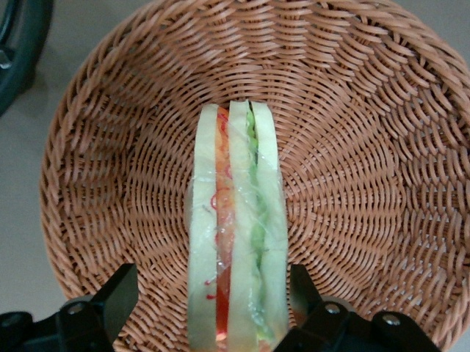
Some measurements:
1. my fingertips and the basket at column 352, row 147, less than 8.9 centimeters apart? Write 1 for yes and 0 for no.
0
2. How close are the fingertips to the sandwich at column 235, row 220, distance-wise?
Measured from the fingertips, the sandwich at column 235, row 220 is 42 millimeters away.
